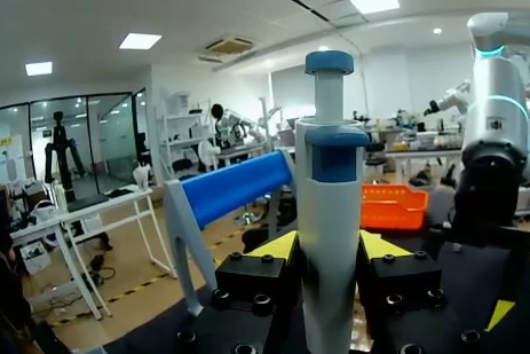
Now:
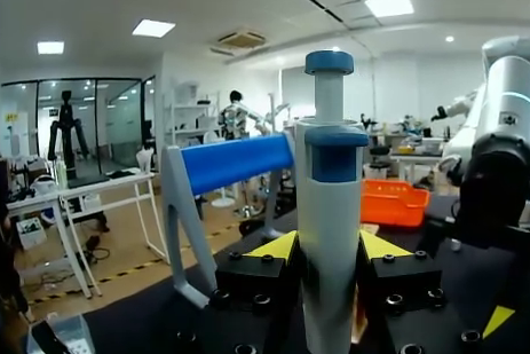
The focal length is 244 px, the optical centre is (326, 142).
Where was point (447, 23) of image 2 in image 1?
[434, 15]
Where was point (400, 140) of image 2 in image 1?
[394, 135]
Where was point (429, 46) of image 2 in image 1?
[418, 39]
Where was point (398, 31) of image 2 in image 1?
[385, 26]
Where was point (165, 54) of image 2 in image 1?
[153, 66]
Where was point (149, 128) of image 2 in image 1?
[143, 141]
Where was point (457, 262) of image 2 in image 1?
[456, 262]
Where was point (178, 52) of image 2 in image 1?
[166, 62]
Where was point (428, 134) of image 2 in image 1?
[422, 128]
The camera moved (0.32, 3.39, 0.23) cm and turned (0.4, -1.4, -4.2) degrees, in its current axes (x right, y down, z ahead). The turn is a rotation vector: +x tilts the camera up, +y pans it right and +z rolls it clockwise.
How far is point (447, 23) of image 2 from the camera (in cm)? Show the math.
Same point in image 1: (434, 15)
Lens distortion: too large to triangulate
Depth ≈ 321.5 cm
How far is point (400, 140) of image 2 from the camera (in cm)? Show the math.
Same point in image 1: (394, 135)
Lens distortion: small
Without the rotation = (394, 135) rotated by (-0.4, 1.4, 4.2) degrees = (401, 142)
Shift in y = 142 − 140 = 2 px, too small to triangulate
Depth ≈ 416.3 cm
